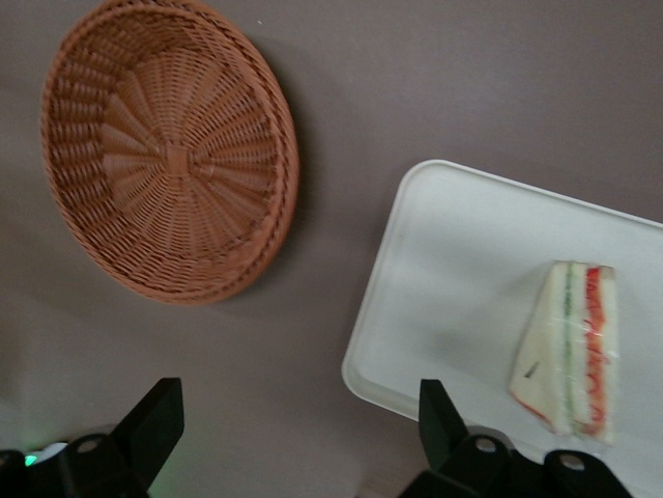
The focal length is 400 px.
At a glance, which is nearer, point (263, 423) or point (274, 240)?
point (274, 240)

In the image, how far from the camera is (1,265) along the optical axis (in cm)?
56.2

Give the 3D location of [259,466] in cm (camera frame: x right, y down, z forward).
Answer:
(-9.8, 27.6, 52.1)

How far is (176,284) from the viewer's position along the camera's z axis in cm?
43.2

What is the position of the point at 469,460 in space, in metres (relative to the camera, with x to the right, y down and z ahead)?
(0.033, 0.050, 0.097)

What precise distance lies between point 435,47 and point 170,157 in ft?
0.935

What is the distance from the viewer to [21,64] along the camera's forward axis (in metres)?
0.470

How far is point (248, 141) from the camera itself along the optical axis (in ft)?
1.306

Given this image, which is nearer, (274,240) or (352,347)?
(274,240)

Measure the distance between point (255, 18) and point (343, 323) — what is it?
0.316 meters

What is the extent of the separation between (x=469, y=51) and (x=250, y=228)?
10.35 inches

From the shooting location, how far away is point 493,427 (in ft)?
1.366

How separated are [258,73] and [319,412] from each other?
1.208 ft

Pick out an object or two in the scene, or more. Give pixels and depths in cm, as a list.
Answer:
- sandwich [572,348]: 31.7 cm
- basket [171,156]: 42.6 cm

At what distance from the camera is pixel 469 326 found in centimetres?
39.7

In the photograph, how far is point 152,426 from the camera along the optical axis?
0.402ft

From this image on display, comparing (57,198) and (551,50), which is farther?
(57,198)

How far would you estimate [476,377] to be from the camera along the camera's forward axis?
1.338 ft
